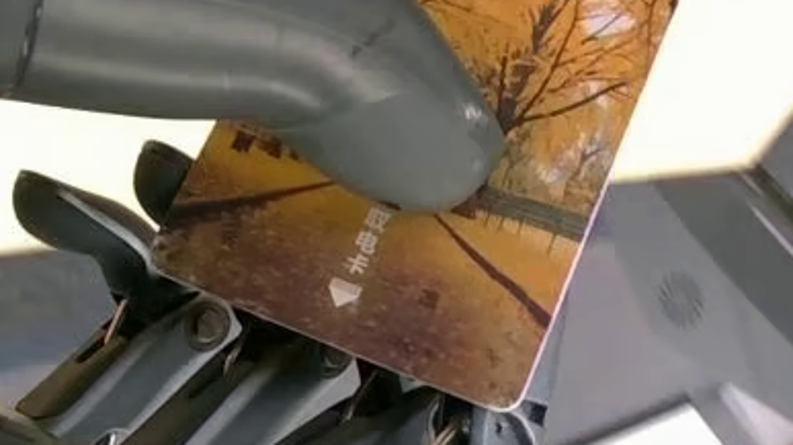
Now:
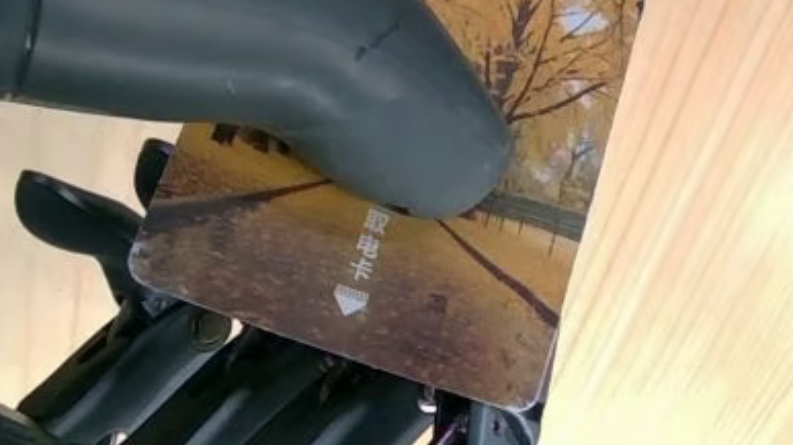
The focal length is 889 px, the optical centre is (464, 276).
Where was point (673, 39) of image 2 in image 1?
out of view
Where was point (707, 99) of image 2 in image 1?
out of view
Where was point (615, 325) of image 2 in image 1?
out of view
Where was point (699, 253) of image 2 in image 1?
out of view
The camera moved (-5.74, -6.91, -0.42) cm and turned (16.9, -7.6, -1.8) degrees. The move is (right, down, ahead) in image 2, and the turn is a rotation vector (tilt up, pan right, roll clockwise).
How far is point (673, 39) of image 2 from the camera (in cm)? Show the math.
Match in image 1: out of view, so can't triangulate
Depth ≈ 25.1 cm
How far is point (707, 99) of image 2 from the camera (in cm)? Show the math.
Match in image 1: out of view, so can't triangulate
Depth ≈ 26.9 cm
